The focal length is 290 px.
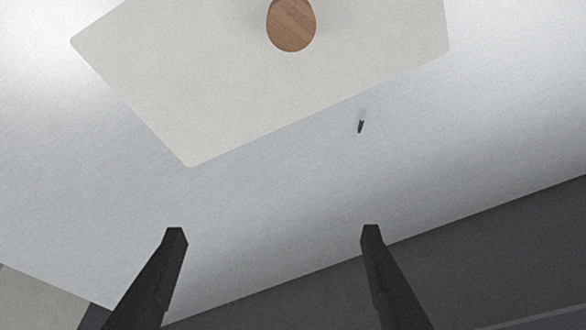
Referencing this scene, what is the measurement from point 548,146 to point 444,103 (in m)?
0.220

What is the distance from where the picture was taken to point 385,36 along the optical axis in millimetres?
365

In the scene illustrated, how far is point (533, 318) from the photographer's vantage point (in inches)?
17.67

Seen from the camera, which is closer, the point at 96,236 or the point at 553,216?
the point at 553,216

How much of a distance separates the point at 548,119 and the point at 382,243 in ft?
1.628

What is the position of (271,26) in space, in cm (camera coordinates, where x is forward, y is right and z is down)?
(31.6, -2.3, -15.1)

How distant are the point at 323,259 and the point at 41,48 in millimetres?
617

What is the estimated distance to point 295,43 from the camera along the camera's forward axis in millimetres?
328

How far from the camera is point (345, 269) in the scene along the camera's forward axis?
26.22 inches

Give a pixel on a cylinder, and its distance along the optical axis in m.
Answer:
(290, 25), 0.316 m

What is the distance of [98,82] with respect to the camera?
0.392 m

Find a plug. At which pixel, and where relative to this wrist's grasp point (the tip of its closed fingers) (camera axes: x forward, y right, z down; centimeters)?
(361, 122), offset (29.8, 11.2, -9.7)

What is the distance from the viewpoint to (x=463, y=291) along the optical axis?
0.511 meters

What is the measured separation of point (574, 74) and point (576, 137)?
0.415 ft

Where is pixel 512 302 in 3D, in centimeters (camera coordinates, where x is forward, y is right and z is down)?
(46.6, 35.3, 22.0)

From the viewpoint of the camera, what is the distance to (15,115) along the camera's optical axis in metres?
0.418

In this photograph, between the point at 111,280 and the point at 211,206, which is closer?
the point at 211,206

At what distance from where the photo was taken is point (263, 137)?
456 millimetres

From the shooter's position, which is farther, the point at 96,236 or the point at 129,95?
the point at 96,236
